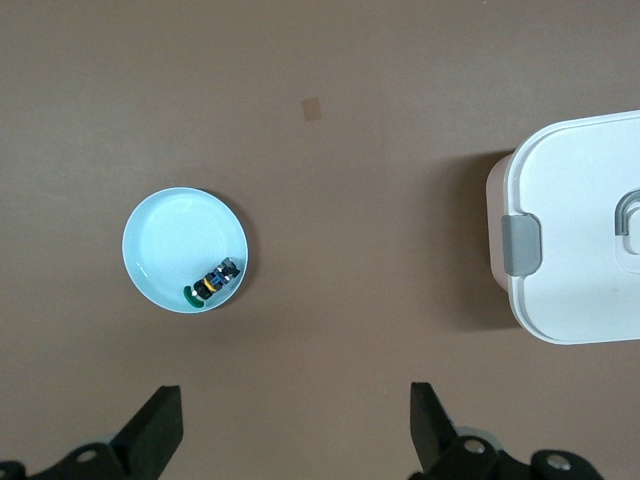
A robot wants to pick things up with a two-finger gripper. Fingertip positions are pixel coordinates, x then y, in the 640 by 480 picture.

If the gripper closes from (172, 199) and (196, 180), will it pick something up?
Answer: No

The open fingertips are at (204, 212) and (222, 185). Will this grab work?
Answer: Yes

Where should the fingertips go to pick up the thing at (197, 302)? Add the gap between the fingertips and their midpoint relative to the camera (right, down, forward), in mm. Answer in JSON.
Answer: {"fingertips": [[196, 272], [216, 312]], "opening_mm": 67, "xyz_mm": [-174, 72, 577]}

